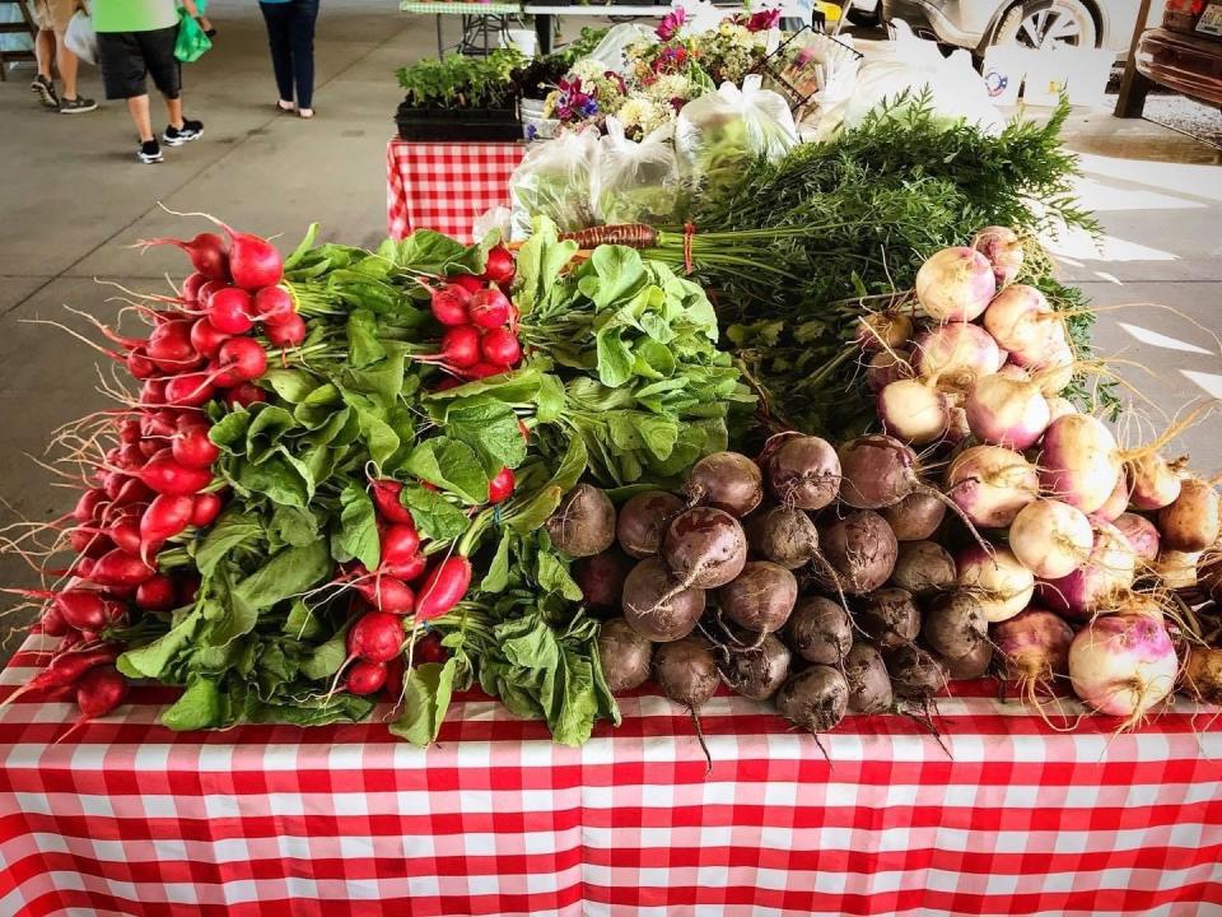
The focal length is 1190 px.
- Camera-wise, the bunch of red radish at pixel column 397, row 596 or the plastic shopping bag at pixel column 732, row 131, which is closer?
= bunch of red radish
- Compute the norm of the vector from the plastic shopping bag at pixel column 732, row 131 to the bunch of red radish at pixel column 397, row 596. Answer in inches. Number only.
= 35.0
